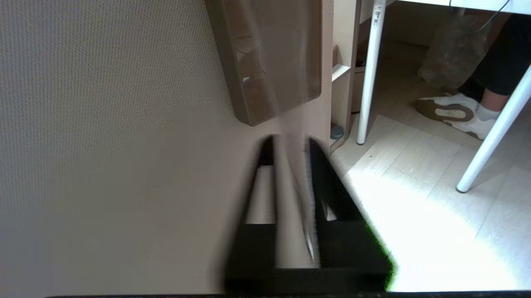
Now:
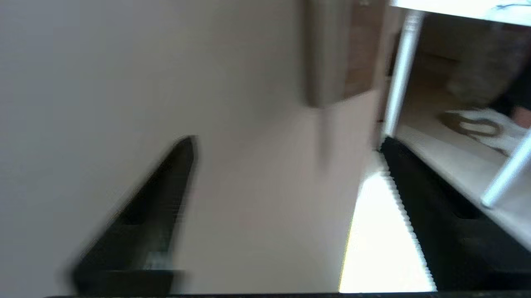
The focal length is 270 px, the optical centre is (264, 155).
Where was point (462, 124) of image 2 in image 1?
[435, 110]
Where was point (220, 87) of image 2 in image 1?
[115, 112]
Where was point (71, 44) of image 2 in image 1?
out of view
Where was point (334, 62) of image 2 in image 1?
[261, 70]
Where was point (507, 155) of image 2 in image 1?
[480, 139]
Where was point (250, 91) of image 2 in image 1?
[160, 112]
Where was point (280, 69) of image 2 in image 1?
[195, 83]
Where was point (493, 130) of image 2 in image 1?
[464, 114]
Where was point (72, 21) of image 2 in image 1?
out of view
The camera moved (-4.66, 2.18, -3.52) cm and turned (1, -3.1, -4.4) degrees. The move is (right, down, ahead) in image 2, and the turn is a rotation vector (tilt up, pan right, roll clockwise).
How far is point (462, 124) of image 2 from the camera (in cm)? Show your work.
Match in image 1: (435, 110)
Lens distortion: small
Without the rotation = (435, 110) rotated by (-1, 3.1, 4.4) degrees = (459, 128)
Disparity in y = 128 - 124 = 4 px, too small to triangulate
Depth by eye ≈ 133.9 cm
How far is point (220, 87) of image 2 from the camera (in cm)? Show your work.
Match in image 1: (115, 112)
Lens distortion: small
Without the rotation = (115, 112) rotated by (-1, 3.1, 4.4) degrees = (137, 108)
Disparity in x = 137 - 220 = -83 px
Pixels from centre = 137 - 264 = -127 px
Depth = (focal length · move right - pixels from centre · move ahead) / disparity = (270 · (-4.66) - (-127) · (-3.52)) / (-83) = (-1258.2 - 447.04) / (-83) = -1705.24 / (-83) = 20.5 cm
